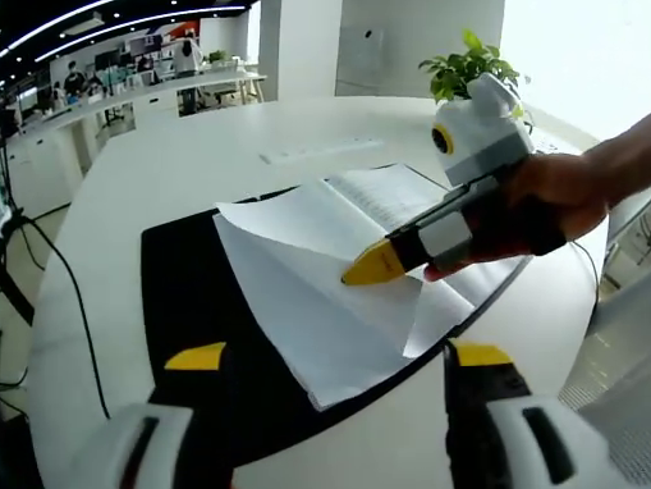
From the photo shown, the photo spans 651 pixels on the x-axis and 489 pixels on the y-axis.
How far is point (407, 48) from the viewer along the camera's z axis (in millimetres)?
2311

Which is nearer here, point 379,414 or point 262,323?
point 379,414

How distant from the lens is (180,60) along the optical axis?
3.103 metres

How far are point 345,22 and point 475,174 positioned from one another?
393.4 centimetres

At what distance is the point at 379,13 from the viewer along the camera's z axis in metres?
2.337

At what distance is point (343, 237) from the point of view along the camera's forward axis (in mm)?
323

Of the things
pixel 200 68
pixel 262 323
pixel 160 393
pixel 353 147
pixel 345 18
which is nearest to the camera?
pixel 160 393

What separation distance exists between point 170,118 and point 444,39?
2713 millimetres

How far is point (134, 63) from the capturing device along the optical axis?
2.910 m

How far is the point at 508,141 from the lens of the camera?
0.472ft

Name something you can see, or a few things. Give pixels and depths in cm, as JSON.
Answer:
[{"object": "lifted page", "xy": [294, 312], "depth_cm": 24.3}, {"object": "folder", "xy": [180, 286], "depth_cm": 25.9}]

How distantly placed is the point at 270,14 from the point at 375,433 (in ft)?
10.545

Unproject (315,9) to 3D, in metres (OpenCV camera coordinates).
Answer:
(-0.141, -2.420, 2.009)

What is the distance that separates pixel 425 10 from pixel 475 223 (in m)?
3.181

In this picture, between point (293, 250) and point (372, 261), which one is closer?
point (372, 261)

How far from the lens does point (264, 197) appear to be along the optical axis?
0.398 metres

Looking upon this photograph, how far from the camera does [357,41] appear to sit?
2.728 m

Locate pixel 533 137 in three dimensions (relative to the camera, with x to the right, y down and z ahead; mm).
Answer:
(1088, -536, 1012)
